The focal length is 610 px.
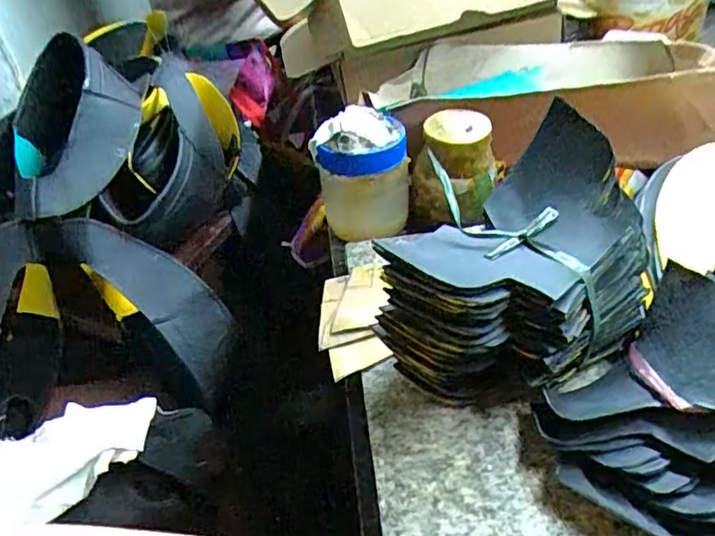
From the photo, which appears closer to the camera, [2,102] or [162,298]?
[162,298]

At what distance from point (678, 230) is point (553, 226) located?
120 millimetres

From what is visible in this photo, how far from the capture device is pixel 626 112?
1.638 ft

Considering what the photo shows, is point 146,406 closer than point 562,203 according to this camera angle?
No

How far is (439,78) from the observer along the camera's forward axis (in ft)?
2.29

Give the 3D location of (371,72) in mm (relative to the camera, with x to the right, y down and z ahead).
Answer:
(18, -246, 764)

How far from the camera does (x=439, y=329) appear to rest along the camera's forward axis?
1.014 ft

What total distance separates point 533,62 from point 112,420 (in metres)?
0.58

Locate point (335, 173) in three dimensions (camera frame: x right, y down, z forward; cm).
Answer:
(-1.7, -7.5, 48.6)

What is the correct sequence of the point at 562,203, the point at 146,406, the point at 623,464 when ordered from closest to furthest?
the point at 623,464, the point at 562,203, the point at 146,406

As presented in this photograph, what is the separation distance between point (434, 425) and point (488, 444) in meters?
0.03

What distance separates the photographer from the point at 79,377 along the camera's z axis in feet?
2.57

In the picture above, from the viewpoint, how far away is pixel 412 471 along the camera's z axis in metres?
0.34

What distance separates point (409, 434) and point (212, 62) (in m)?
1.10

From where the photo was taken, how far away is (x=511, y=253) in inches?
13.69

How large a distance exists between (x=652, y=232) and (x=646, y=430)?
16.1 cm

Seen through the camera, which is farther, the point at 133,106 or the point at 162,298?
the point at 133,106

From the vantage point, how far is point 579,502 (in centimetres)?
31.2

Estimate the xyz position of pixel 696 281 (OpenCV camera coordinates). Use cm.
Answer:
(19.3, 0.7, 34.6)

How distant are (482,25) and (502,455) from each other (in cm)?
52.1

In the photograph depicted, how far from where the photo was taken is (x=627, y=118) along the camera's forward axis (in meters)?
0.50

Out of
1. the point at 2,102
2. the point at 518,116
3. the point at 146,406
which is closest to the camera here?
the point at 518,116

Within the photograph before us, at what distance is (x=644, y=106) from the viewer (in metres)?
0.50
